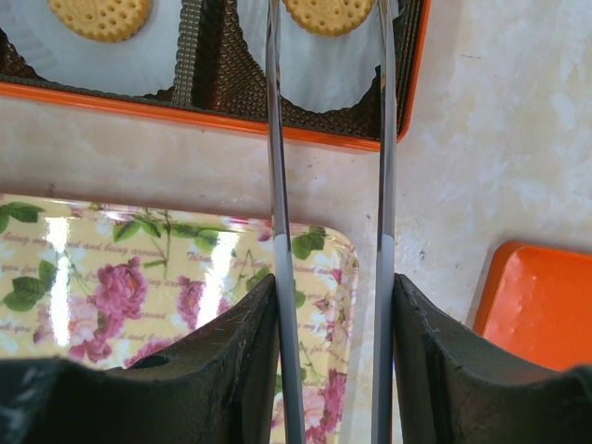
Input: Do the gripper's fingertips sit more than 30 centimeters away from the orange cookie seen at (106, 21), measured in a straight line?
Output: no
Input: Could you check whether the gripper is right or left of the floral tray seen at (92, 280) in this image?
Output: right
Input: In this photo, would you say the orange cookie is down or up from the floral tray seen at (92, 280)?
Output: up
